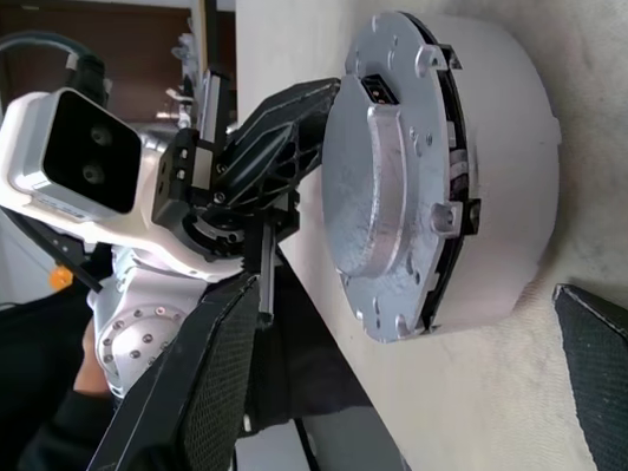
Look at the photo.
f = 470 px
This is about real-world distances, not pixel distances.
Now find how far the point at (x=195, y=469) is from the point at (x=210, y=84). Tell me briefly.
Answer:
Estimated: 15.9 cm.
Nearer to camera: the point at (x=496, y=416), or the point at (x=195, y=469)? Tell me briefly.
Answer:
The point at (x=195, y=469) is in front.
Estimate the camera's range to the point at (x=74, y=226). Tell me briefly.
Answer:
16.9 cm, roughly.
